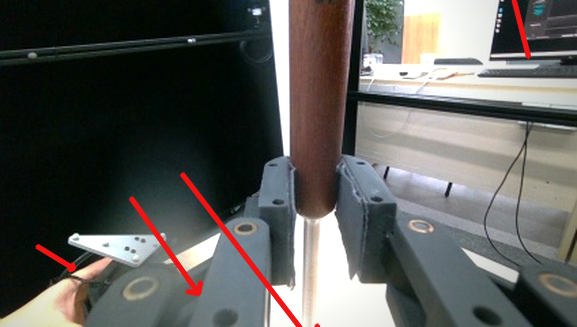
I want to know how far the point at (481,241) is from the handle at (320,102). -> 1.69 m
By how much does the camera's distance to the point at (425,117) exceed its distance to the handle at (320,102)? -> 1.42 m
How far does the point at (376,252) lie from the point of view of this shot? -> 0.08 m
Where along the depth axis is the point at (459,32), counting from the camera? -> 3.25 m
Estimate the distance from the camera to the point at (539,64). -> 1.41 m
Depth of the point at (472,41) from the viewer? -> 3.17 m
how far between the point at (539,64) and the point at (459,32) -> 2.20 m
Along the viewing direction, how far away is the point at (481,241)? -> 1.43 m
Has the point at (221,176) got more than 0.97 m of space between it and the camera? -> yes
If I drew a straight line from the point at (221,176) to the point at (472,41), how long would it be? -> 3.13 m
